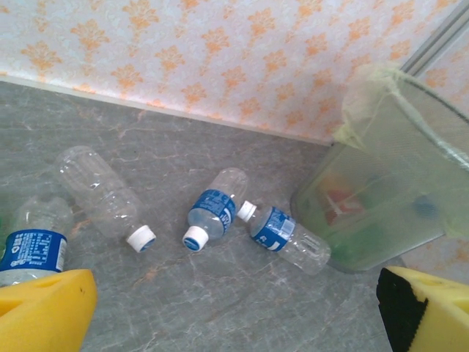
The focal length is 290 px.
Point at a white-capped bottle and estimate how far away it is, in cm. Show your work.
Location: (274, 230)
Edge pixels: (241, 208), (326, 262)
Apparent size = √((326 − 241)² + (262 − 208)²) = 101 px
Real size ≈ 15.8 cm
Distance = focal length × real size ÷ apparent size = 290 × 15.8 ÷ 101 = 45.4 cm
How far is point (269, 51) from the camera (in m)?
0.603
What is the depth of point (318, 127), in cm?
82.6
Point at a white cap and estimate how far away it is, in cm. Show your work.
Location: (141, 240)
Edge pixels: (132, 246), (151, 231)
Apparent size = √((151 − 132)² + (246 − 231)²) = 24 px
Real size ≈ 3.0 cm
Distance = focal length × real size ÷ apparent size = 290 × 3.0 ÷ 24 = 36.2 cm
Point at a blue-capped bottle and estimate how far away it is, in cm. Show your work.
Location: (210, 216)
Edge pixels: (199, 198), (232, 221)
Apparent size = √((232 − 199)² + (221 − 198)²) = 40 px
Real size ≈ 6.0 cm
Distance = focal length × real size ÷ apparent size = 290 × 6.0 ÷ 40 = 43.5 cm
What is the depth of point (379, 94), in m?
0.399
